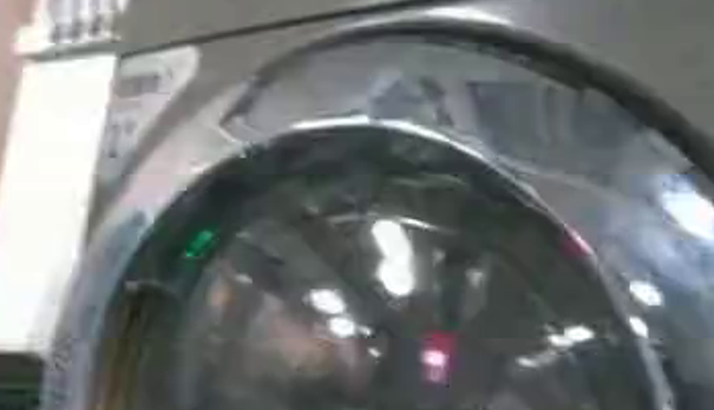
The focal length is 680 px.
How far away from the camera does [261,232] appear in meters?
0.538

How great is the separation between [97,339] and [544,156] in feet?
1.215

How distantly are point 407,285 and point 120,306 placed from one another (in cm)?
24.2

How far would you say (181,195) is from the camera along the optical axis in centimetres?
54.3

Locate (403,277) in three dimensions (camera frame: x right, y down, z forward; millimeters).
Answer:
(31, 51, 475)

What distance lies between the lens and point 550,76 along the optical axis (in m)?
0.432

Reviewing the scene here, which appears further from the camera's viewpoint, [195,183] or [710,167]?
[195,183]

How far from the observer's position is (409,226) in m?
0.478

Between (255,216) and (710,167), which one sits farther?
(255,216)

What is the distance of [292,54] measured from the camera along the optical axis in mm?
543

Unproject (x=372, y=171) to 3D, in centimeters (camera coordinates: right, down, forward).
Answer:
(1.0, -2.3, 48.7)

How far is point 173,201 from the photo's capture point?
545 millimetres

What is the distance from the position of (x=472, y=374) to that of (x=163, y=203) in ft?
0.915

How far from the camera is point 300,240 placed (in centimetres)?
52.0

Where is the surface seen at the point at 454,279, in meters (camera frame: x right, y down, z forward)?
(0.064, 0.051, 0.457)

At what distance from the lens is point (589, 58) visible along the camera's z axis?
419 millimetres

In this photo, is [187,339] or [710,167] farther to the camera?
[187,339]

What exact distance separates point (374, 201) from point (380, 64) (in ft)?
0.316

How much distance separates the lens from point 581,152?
40.9 centimetres

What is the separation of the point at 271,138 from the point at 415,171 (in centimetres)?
11.4

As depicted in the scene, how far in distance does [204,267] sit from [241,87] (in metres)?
0.151
